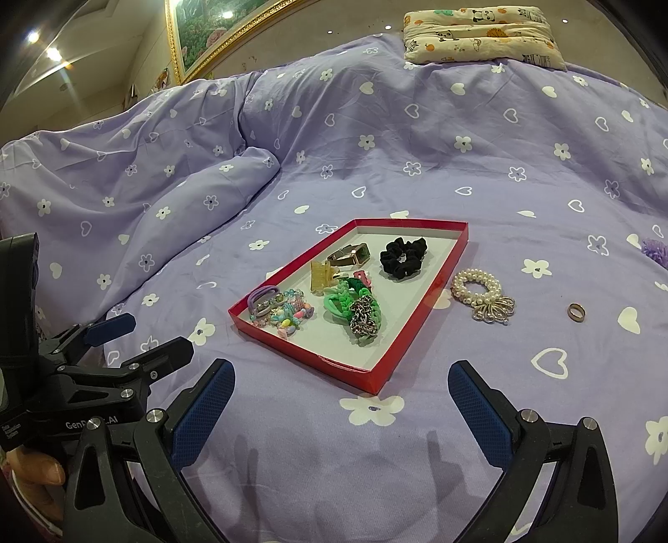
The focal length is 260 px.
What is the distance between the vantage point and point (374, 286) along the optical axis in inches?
12.12

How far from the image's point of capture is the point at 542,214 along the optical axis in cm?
32.4

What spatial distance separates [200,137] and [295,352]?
92.9 centimetres

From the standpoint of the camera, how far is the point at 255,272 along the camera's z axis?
40.9 cm

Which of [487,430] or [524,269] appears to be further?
[524,269]

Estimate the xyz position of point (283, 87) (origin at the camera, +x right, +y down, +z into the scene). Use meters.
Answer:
(-0.180, -0.634, 0.626)

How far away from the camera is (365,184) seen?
1.848 feet

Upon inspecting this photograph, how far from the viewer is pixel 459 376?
0.313 feet

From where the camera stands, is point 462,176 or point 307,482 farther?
point 462,176

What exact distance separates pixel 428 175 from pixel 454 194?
3.79 inches

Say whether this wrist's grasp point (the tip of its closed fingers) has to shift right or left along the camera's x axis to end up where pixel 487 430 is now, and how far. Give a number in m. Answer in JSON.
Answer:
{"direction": "right", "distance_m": 0.051}

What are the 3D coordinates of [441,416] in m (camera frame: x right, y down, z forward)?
(0.067, 0.085, 0.143)

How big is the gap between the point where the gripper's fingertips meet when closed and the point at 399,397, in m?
0.071

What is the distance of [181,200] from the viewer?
577 mm

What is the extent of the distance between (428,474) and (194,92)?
1.176 m

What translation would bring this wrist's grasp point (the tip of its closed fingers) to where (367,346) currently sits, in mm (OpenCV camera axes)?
(24, 18, 98)

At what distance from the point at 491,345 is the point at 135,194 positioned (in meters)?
0.890

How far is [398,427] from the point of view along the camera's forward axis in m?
0.140

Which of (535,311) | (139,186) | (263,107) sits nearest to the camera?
(535,311)

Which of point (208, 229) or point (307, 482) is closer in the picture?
point (307, 482)

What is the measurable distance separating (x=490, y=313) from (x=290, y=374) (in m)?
0.191

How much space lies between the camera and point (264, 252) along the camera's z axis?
0.464 m

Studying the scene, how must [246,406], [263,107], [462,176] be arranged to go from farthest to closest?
[263,107] → [462,176] → [246,406]

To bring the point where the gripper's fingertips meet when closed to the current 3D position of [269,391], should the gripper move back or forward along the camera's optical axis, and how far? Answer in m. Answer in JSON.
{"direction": "forward", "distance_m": 0.053}

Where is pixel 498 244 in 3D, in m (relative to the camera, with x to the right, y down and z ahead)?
(0.223, -0.059, 0.309)

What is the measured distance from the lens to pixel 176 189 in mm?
612

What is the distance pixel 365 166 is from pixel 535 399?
0.588m
